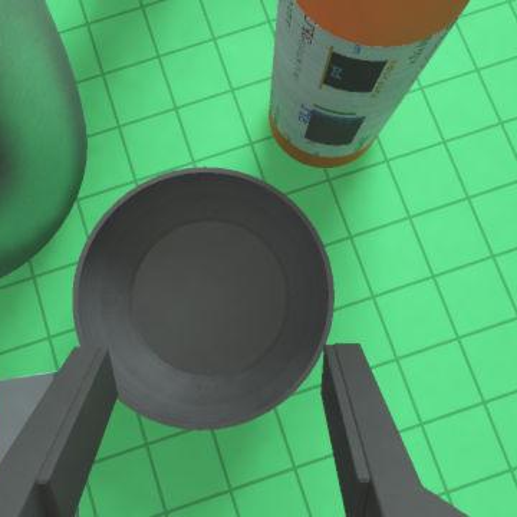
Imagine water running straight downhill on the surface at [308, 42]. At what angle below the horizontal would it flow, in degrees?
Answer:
roughly 90°
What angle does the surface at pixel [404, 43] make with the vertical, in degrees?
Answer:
roughly 1°
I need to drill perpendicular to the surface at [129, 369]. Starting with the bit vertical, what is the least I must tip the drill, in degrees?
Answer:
roughly 60°
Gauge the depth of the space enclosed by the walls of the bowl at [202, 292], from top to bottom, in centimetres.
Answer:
roughly 3 centimeters
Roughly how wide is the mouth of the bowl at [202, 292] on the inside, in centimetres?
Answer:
roughly 10 centimeters
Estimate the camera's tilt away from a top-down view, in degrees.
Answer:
roughly 8°
